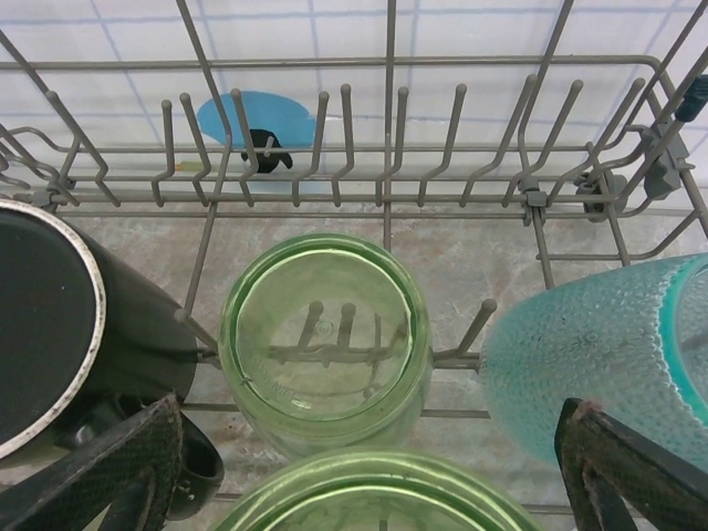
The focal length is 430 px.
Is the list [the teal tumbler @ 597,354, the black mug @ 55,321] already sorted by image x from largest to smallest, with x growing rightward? Yes
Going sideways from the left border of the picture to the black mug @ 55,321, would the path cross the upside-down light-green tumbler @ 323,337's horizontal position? No
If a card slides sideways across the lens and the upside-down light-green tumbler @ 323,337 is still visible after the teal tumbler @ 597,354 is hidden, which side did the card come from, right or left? Right
